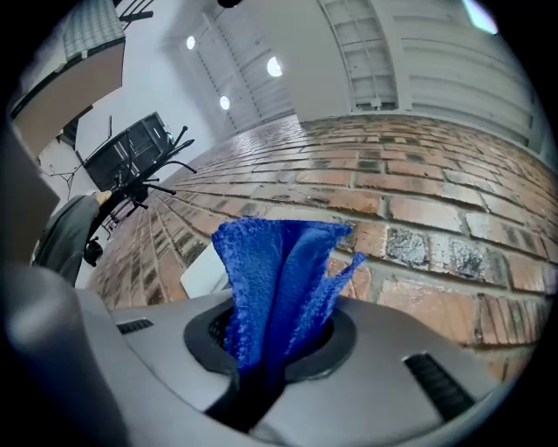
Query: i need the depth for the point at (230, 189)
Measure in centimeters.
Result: Roughly 36.8 centimeters from the viewpoint.
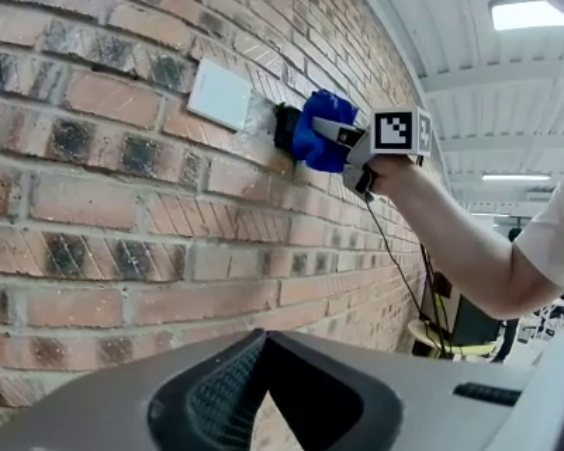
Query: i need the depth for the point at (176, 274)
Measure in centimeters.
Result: Roughly 25.2 centimeters from the viewpoint.
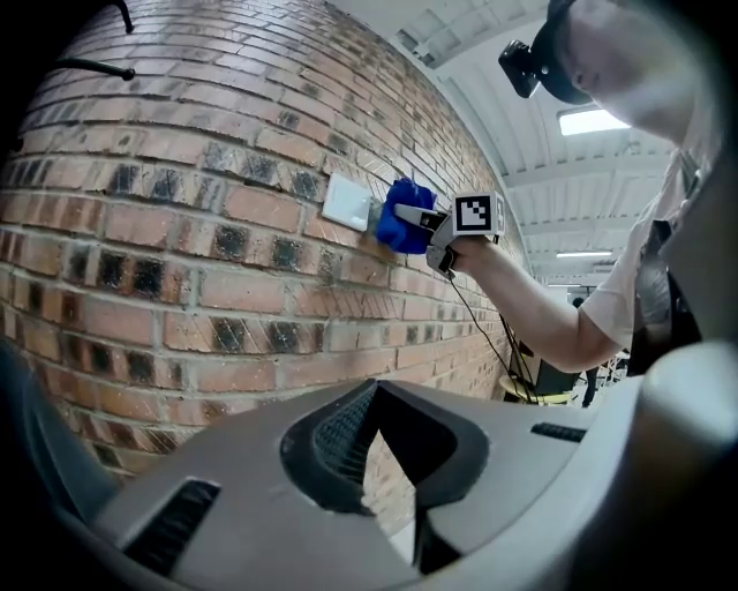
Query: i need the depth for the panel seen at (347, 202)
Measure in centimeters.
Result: Roughly 29.4 centimeters from the viewpoint.
